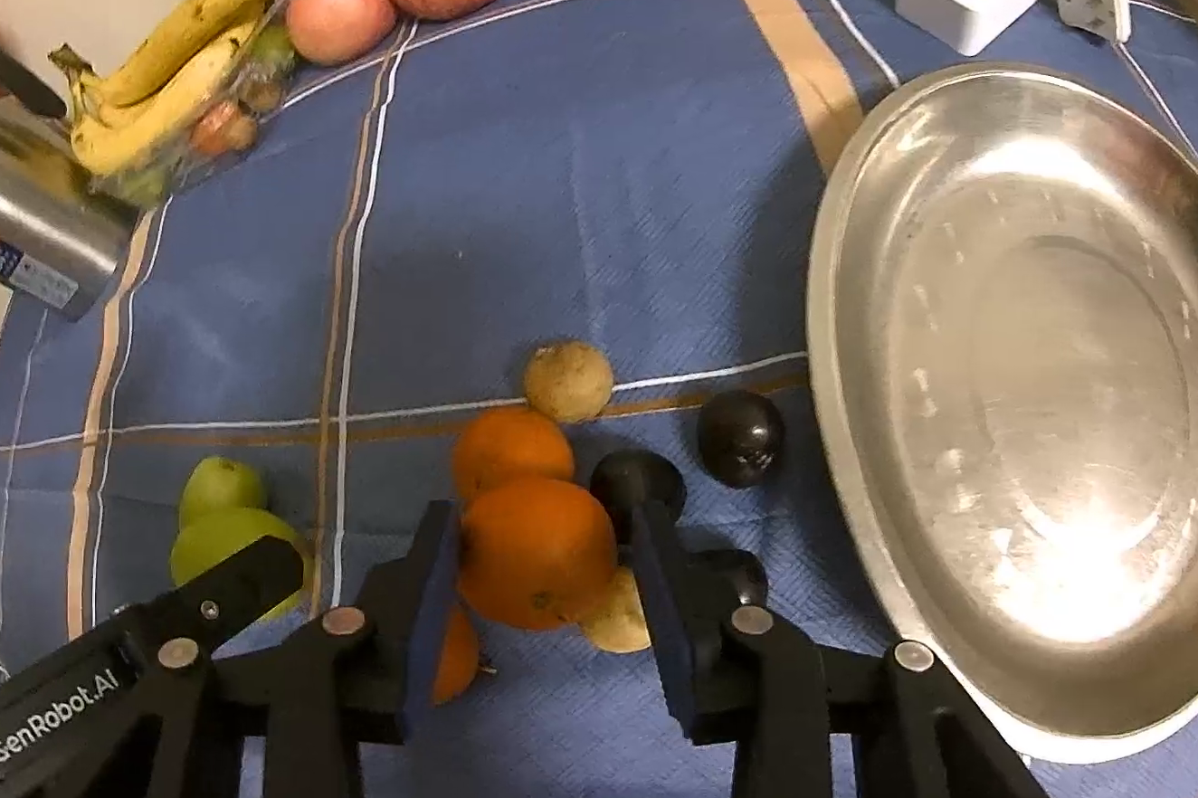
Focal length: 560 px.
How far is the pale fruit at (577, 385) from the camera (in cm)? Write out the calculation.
Actual size ≈ 2.8 cm
Edges: (526, 360), (609, 401)
Size in pixels = √((609 - 526)² + (401 - 360)²) = 93 px
Distance from the camera = focal length · actual size / size in pixels = 560 · 2.8 / 93 = 16.9 cm
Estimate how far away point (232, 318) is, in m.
0.254
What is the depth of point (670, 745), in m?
0.133
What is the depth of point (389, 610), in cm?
8.1
